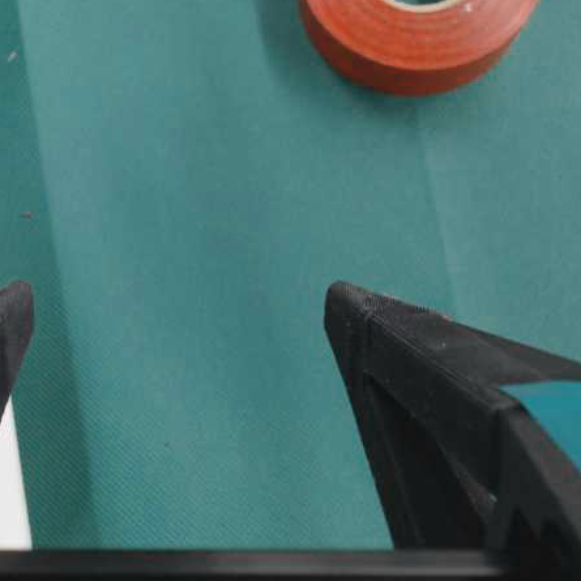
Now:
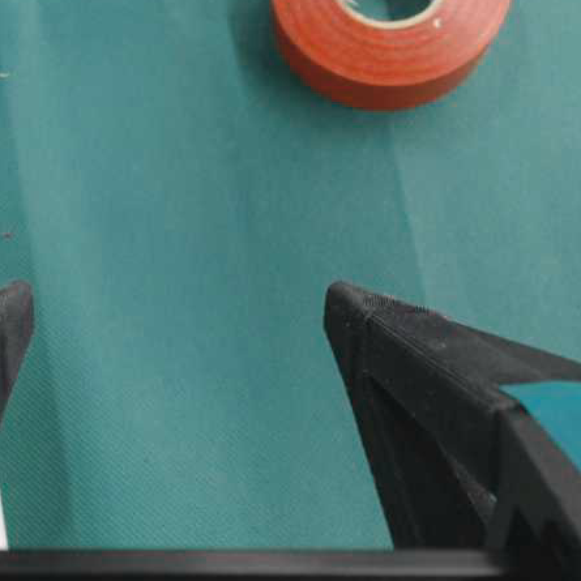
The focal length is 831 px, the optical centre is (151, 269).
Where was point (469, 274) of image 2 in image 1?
[496, 263]
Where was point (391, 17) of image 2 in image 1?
[421, 1]
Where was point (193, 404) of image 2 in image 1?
[214, 389]
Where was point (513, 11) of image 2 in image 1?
out of view
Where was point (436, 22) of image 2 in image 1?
[467, 7]
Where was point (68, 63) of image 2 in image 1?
[91, 43]
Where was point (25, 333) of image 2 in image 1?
on the gripper
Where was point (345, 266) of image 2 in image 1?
[370, 254]
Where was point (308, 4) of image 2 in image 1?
out of view
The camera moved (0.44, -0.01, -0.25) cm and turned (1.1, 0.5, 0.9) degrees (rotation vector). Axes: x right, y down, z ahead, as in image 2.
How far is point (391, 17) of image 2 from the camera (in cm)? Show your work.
Match in image 1: (421, 1)
Lens distortion: small
Corrected for the turn = (421, 1) rotated by (-1.1, -0.5, -0.9) degrees = (407, 15)
Disparity in x = 407 - 391 = 16 px
Pixels from centre = 407 - 151 = 256 px
Depth = (focal length * move right - pixels from centre * move ahead) / disparity = (831 * 0.44 - 256 * (-0.25)) / 16 = (365.64 - (-64)) / 16 = 429.64 / 16 = 26.9 cm
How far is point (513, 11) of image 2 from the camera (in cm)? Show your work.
Match in image 1: out of view, so can't triangulate
Depth by eye ≈ 27.0 cm
